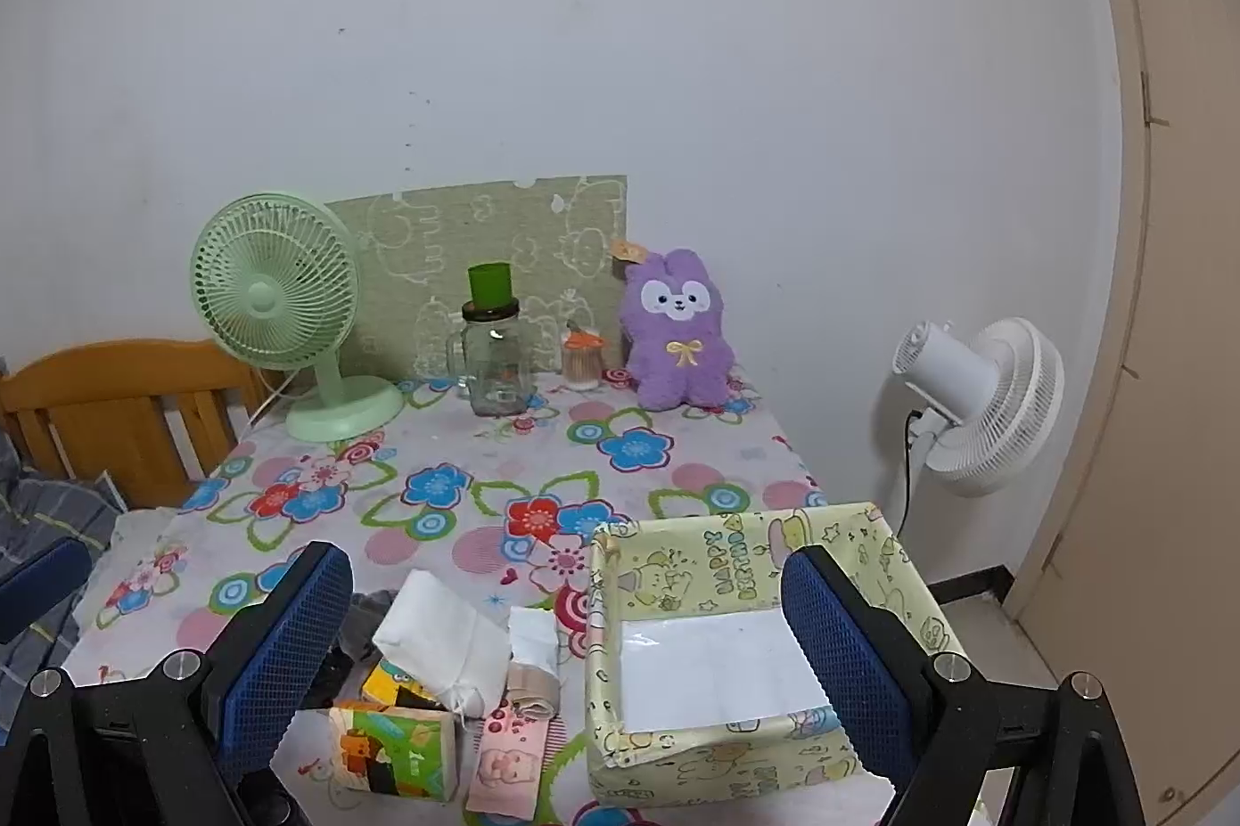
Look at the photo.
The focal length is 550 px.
Which side of the purple plush rabbit seen at <670, 314> is the inner side, facing the green desk fan seen at <275, 266>, in the image, left or right?
Answer:
left
If a sheet were pulled sideways across the picture so it covered the purple plush rabbit seen at <670, 314> before the green desk fan seen at <275, 266>, which side would it come from, left or right?
Answer:
right
Dragging the wooden headboard seen at <102, 395> to the left in the image: away from the centre or toward the centre?
Answer:
away from the centre
